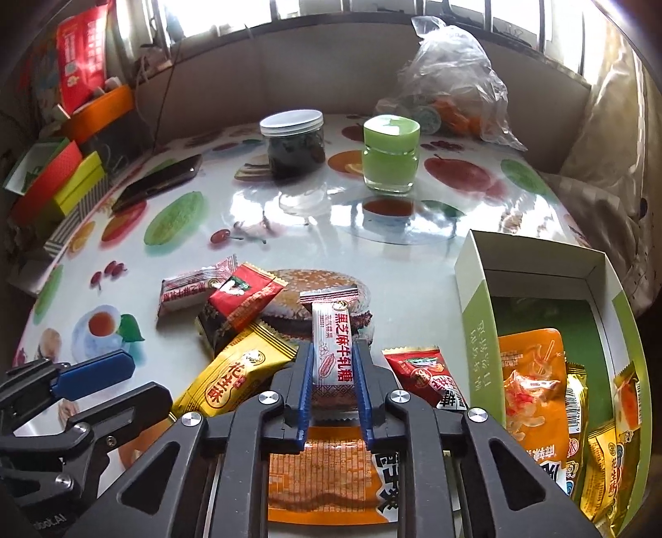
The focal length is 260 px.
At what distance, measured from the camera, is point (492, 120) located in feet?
0.81

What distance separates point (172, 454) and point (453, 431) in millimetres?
86

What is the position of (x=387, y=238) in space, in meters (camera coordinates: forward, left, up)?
(0.188, -0.043, 0.033)

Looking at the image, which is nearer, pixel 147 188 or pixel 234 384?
pixel 234 384

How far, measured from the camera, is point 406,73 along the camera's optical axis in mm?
273

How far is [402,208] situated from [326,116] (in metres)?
0.32

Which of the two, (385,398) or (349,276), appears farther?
(349,276)

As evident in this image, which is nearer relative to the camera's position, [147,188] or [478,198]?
[478,198]

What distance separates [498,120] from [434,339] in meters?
0.33

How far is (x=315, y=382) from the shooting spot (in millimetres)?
110

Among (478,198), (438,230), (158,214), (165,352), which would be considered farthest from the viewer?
(158,214)

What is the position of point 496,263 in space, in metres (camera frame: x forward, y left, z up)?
(0.148, -0.114, 0.013)

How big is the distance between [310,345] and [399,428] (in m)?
0.06

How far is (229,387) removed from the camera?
0.11 metres

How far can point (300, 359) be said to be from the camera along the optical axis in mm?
104

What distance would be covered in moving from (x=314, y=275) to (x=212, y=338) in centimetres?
7.8

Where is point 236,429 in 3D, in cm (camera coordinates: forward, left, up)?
(6.2, 2.7, -4.3)

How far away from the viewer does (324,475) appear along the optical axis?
91 mm

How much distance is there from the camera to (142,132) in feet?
1.40

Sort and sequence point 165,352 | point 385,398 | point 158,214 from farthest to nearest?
point 158,214
point 165,352
point 385,398

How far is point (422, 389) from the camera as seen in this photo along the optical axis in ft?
0.32

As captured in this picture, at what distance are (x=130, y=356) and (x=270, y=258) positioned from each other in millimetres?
121

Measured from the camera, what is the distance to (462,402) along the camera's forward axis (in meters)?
0.09
